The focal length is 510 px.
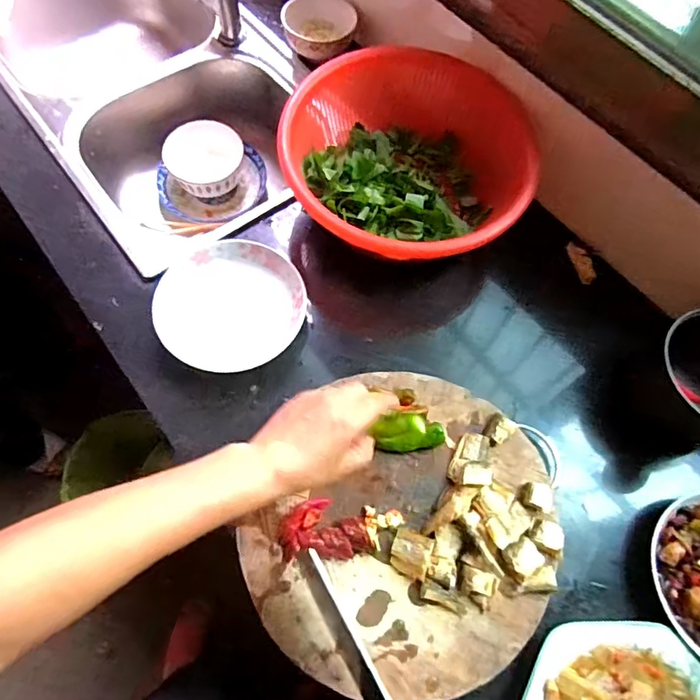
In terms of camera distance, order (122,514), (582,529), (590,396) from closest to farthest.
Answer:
(122,514), (582,529), (590,396)

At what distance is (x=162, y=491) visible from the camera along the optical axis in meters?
0.341

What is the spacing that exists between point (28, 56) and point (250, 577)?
41.30 inches

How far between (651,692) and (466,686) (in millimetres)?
172

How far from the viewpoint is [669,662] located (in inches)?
18.63

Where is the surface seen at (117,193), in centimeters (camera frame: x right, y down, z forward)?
(-38.2, -25.7, 83.4)

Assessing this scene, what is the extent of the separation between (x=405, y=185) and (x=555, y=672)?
1.843 feet

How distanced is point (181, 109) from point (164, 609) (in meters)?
1.000

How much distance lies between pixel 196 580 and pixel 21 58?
1.138m

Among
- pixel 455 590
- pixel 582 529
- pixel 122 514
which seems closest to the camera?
pixel 122 514

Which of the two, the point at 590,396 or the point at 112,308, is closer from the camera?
the point at 112,308

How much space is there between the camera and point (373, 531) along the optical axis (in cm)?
49.7

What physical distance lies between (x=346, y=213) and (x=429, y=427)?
0.912 ft

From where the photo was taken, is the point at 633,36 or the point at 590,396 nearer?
the point at 633,36

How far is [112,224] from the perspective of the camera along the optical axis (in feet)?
2.203

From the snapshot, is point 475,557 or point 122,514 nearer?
point 122,514

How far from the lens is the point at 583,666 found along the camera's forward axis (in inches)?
18.56

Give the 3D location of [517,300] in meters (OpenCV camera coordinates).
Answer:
(0.253, -0.075, 0.768)

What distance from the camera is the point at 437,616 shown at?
476 mm

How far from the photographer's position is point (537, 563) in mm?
481

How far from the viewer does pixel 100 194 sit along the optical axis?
68.8 centimetres

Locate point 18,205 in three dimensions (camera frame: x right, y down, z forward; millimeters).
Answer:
(-451, -196, 688)

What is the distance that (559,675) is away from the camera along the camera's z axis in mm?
464
